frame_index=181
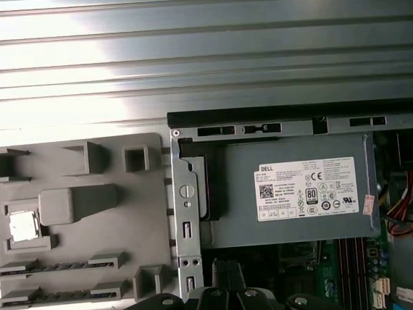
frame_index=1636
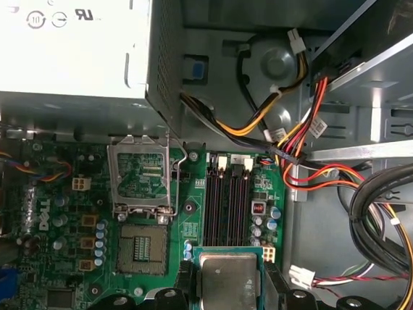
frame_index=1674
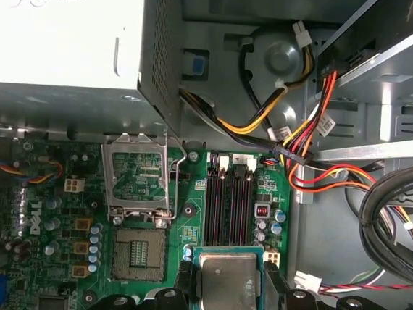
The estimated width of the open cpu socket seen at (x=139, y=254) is 0.041 m.
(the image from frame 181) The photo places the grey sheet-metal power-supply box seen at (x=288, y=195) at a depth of 0.214 m.
